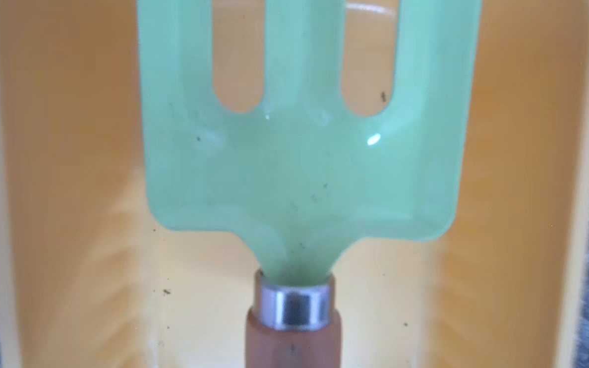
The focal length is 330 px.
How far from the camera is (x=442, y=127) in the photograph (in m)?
0.071

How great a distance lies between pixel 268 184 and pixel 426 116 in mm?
36

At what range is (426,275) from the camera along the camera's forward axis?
159mm

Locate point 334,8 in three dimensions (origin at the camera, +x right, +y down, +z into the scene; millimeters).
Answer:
(8, -33, 71)

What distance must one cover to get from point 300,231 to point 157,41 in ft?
0.156

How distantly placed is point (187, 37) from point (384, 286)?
0.432 feet

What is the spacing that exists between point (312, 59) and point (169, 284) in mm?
124

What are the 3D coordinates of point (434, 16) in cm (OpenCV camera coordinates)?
(2.8, -3.2, 7.0)

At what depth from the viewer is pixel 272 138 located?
0.072 m

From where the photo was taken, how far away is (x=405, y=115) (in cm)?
7.2

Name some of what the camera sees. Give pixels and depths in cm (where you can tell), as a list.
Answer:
- yellow-orange storage box [57,168]
- hand rake [300,168]: 7.1 cm

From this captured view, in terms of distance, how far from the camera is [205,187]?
72 millimetres

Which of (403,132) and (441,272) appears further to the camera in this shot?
(441,272)

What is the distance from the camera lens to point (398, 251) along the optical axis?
6.19 inches

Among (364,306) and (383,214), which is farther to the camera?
(364,306)

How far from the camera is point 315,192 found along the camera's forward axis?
7.1cm

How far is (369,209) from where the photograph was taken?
0.234 feet

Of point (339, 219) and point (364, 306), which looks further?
point (364, 306)
